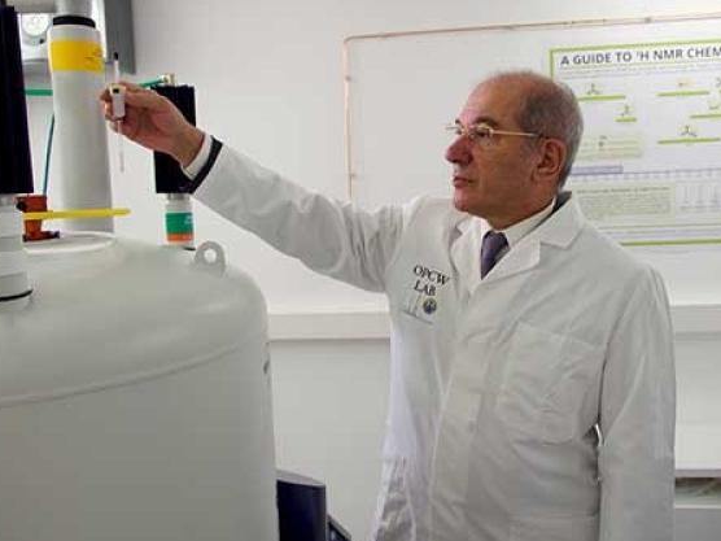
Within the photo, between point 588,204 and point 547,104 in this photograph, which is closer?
point 547,104

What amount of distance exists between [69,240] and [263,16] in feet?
4.59

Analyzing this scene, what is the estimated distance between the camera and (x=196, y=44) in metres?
2.03

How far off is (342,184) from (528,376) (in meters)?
1.09

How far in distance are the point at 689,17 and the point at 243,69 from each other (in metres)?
1.31

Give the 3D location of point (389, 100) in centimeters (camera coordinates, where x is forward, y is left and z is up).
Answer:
(200, -9, 51)

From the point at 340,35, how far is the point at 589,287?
1223mm

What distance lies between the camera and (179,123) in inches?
36.9

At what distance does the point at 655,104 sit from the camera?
1934mm

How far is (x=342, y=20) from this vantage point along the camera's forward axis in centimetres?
200

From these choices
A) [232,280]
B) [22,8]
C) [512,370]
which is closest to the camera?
[232,280]

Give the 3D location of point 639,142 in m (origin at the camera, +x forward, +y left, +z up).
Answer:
(1.95, -0.82, 0.38)

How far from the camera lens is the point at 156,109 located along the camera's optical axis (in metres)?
0.89

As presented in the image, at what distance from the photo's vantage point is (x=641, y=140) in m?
1.95

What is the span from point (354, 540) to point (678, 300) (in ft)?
4.18

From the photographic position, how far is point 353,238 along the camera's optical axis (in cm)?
130

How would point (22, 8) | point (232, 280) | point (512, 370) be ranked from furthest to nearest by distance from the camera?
point (22, 8) > point (512, 370) > point (232, 280)

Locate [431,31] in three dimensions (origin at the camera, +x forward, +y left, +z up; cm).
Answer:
(197, -21, 71)

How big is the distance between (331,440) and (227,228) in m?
0.76

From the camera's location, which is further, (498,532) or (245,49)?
(245,49)

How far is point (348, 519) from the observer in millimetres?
2168

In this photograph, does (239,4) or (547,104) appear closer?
(547,104)

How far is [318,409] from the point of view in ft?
6.96
